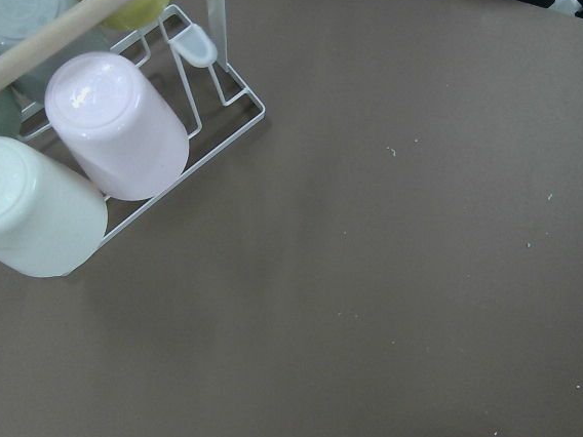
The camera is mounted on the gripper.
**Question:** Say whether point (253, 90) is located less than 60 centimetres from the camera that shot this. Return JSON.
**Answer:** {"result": true}

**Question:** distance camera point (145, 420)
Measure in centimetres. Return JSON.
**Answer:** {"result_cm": 39.6}

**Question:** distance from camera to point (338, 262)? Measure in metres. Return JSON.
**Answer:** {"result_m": 0.434}

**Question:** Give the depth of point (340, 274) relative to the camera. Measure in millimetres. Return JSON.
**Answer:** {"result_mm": 432}

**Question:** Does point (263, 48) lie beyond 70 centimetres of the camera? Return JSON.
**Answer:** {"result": false}

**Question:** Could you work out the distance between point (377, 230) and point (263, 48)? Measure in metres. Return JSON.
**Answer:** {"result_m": 0.204}

